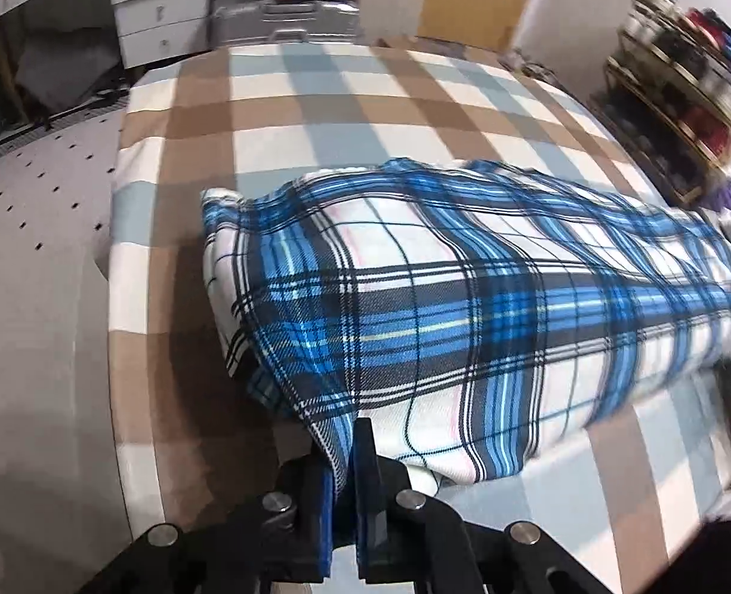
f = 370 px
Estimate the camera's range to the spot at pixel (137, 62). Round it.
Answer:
101 cm
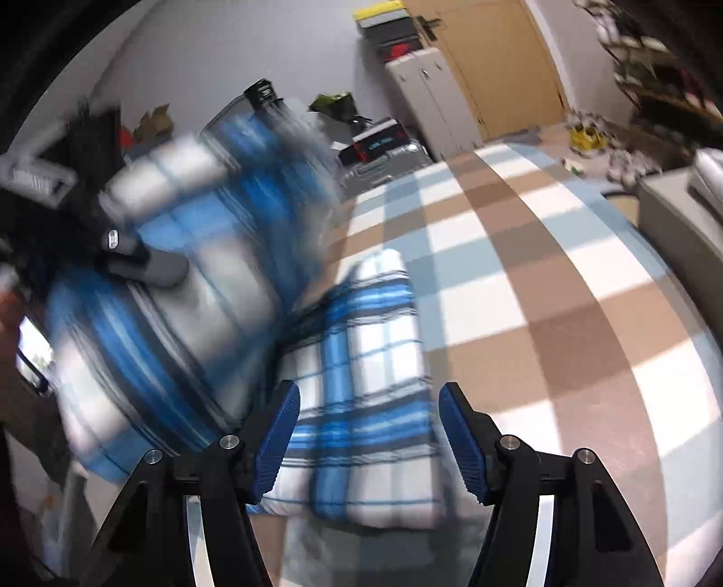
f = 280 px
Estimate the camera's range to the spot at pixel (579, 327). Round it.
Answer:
15 cm
